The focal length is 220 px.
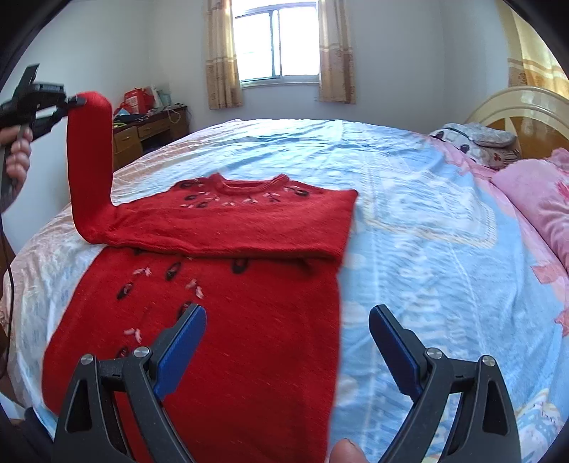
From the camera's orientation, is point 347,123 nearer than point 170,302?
No

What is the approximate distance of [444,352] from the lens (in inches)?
5.42

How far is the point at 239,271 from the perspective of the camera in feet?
0.728

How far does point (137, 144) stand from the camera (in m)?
1.507

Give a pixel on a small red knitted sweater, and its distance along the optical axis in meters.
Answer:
(221, 313), 0.184 meters

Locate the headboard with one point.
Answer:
(516,103)

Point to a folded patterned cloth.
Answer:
(477, 142)

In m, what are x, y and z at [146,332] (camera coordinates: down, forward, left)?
(0.084, 0.165, 0.134)

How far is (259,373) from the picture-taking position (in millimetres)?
144

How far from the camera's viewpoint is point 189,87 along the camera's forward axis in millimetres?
1869

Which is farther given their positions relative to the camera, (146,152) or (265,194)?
(146,152)

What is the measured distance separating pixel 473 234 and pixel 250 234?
34.8 cm

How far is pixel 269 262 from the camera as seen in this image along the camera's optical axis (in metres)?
0.228

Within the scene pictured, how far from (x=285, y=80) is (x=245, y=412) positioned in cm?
241.3

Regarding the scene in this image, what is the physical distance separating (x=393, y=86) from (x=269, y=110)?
4.209ft

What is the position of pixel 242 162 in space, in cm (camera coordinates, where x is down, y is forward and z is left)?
(-20.8, 51.9, 11.3)

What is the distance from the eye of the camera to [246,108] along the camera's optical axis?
196.2 cm

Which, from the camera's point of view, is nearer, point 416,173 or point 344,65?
point 416,173

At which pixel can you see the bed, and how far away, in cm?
(427, 221), 29.1 cm

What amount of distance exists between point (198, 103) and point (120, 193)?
2193mm

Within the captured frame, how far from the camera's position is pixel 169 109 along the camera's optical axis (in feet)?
5.862

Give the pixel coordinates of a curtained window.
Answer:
[277,43]
